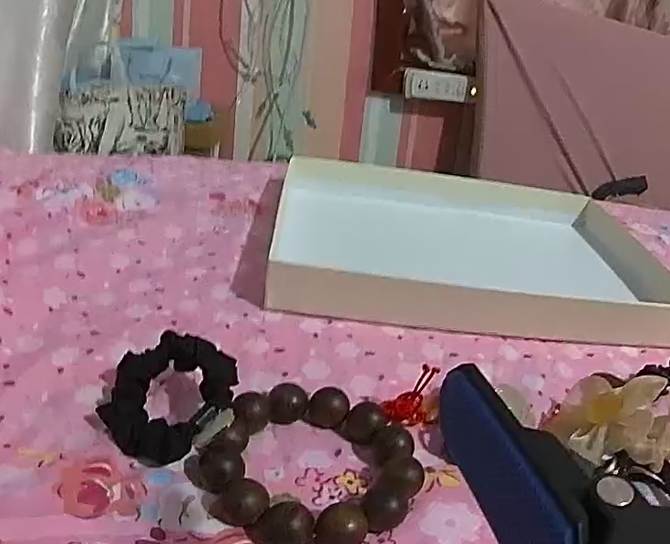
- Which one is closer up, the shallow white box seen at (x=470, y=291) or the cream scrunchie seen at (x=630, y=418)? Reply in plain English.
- Closer: the cream scrunchie
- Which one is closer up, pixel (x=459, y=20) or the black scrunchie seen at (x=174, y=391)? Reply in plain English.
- Closer: the black scrunchie seen at (x=174, y=391)
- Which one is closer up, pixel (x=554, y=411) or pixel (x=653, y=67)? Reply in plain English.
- Closer: pixel (x=554, y=411)
